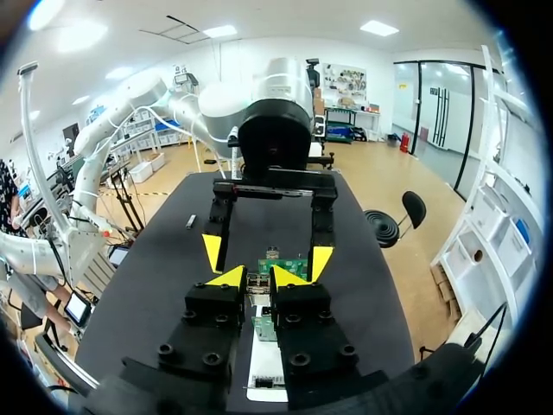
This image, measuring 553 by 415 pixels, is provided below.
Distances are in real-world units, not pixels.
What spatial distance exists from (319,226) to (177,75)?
4214 mm

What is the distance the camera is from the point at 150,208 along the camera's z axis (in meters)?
1.93

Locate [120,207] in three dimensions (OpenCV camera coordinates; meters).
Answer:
(-2.014, 0.086, 1.957)

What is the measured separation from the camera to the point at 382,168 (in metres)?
2.44

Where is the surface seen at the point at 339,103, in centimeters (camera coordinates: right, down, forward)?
(160.2, -213.4, 330.8)

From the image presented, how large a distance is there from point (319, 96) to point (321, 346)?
3.08 meters

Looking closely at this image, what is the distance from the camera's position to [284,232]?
0.46 meters

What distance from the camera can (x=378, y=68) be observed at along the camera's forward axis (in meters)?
2.71

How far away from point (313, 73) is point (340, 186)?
5.604 feet

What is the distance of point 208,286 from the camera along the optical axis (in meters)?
0.08

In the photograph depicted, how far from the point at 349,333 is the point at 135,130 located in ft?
18.24

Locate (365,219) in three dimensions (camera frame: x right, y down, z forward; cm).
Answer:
(29.4, 5.1, 47.4)

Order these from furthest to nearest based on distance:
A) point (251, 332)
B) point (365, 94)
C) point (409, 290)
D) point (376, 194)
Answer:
point (365, 94), point (376, 194), point (409, 290), point (251, 332)

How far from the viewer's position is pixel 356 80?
2.97 metres

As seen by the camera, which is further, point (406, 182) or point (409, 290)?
point (406, 182)

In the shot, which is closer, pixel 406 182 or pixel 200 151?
pixel 406 182

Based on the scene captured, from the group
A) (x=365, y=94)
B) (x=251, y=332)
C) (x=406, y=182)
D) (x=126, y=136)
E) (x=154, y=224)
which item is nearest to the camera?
(x=251, y=332)

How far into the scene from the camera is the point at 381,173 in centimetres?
229.8

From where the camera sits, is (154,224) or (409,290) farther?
(409,290)

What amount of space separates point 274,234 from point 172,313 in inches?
12.03

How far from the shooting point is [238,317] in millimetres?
70

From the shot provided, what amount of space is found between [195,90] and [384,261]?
4.06m

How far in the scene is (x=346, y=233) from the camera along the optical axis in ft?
1.44
